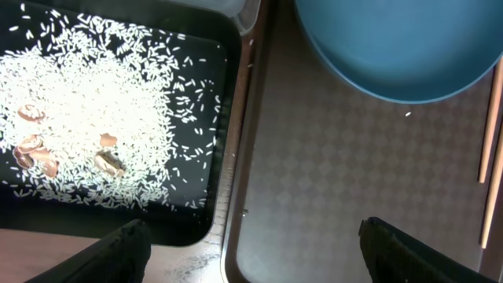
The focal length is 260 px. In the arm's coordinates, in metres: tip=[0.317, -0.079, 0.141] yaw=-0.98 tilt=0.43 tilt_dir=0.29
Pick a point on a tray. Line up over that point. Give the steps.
Tray: at (178, 222)
Spot straight below the gripper: (231, 170)
Offset right in the picture ≈ -0.048 m
Offset up in the picture ≈ -0.048 m
Picture right, in the arm's axes = (cos(yaw), sin(yaw)) = (cos(-0.98), sin(-0.98)) = (0.557, -0.830)
Picture up, in the arm's axes = (-sin(yaw), cos(yaw)) = (0.830, 0.557)
Move = offset right · picture right + offset up · picture up = -0.048 · (0.557, -0.830) + (-0.048) · (0.830, 0.557) = (-0.067, 0.013) m
Target = tip + move = (0.317, -0.079) + (-0.067, 0.013) = (0.250, -0.066) m
Distance to move = √((-0.067)² + 0.013²) = 0.068 m
Already lined up (within 0.02 m)? 0.068 ≥ 0.02, so no
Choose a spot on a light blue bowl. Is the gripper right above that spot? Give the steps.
Light blue bowl: at (411, 49)
Spot straight below the gripper: (231, 170)
Offset right in the picture ≈ 0.177 m
Offset up in the picture ≈ 0.120 m
Picture right, in the arm's axes = (cos(yaw), sin(yaw)) = (cos(-0.98), sin(-0.98)) = (0.557, -0.830)
Picture up, in the arm's axes = (-sin(yaw), cos(yaw)) = (0.830, 0.557)
Move = offset right · picture right + offset up · picture up = 0.177 · (0.557, -0.830) + 0.120 · (0.830, 0.557) = (0.198, -0.080) m
Target = tip + move = (0.317, -0.079) + (0.198, -0.080) = (0.515, -0.159) m
Distance to move = √(0.198² + (-0.080)²) = 0.214 m
Lined up (within 0.02 m)? 0.214 ≥ 0.02, so no
